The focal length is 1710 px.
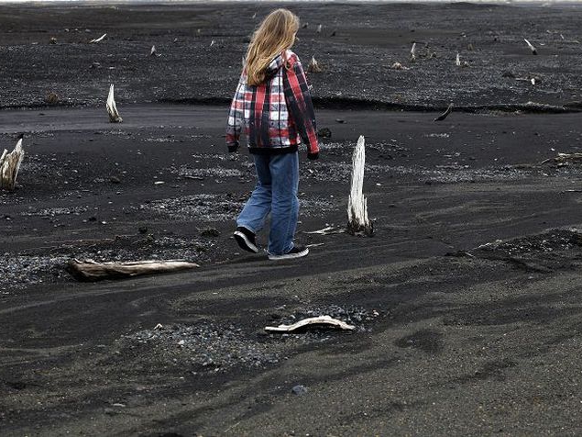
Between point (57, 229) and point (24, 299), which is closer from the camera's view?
point (24, 299)

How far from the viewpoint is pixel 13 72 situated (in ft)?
133

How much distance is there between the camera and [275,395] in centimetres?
867

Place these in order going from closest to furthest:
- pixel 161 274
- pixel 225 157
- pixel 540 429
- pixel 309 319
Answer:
pixel 540 429, pixel 309 319, pixel 161 274, pixel 225 157

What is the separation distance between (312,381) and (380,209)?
370 inches

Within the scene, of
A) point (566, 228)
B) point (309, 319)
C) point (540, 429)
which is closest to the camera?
point (540, 429)

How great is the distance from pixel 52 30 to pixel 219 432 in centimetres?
7135

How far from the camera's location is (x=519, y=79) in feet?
139

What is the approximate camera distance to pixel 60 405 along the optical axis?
841cm

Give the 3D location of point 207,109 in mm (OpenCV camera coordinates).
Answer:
(-1623, -2114, 33329)

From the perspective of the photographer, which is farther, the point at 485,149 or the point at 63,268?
the point at 485,149

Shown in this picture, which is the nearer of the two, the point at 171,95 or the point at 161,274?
the point at 161,274

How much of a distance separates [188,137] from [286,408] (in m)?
17.9

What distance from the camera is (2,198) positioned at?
62.6 feet

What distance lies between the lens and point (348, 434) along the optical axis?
7857 mm

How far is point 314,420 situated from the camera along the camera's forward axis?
8.12 metres

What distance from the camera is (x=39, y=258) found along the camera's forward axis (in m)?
14.0

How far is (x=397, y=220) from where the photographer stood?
1723 cm

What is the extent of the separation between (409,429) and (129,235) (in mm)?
8421

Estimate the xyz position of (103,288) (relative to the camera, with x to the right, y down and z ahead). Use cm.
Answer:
(-133, 49, 1208)

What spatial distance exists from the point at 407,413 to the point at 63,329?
2885 mm

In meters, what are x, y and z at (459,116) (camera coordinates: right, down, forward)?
(3.16, -1.91, 32.09)

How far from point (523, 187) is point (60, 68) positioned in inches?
952
